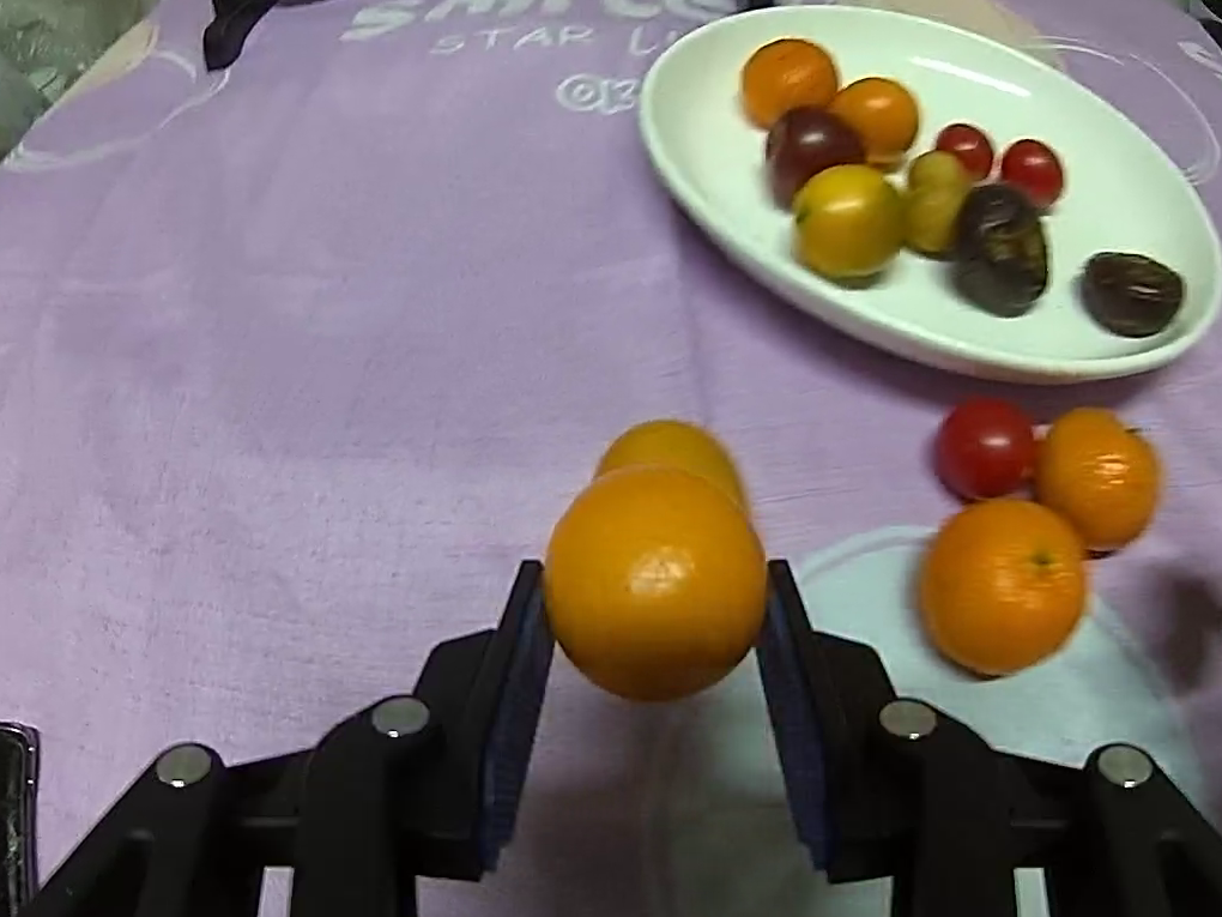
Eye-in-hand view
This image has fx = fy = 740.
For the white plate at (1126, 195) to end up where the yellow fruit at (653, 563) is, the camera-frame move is 226 millimeters left, 116 millimeters down and 191 millimeters back.
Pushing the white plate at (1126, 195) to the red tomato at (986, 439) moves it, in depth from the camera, closer
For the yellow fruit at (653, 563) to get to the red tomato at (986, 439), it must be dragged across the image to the right.
